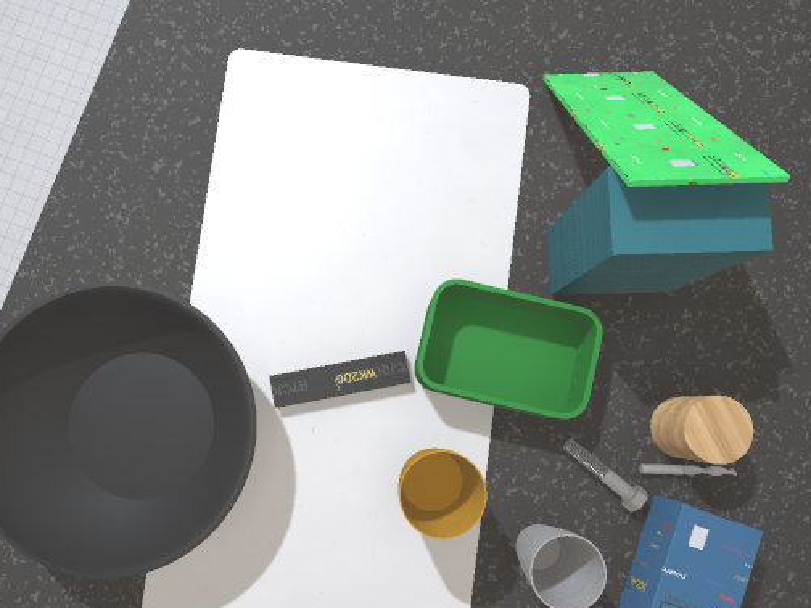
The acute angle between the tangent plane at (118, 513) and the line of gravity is 49°.
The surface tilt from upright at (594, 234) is 0°.
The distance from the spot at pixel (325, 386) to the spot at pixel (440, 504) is 13 centimeters.
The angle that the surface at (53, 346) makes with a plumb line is 40°.
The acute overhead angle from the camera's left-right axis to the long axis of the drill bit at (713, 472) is 2°.
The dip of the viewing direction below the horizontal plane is 80°.
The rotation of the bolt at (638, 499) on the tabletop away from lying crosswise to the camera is 39°.
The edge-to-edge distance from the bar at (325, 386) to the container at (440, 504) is 6 centimeters.
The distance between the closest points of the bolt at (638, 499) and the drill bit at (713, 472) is 1 centimeter.
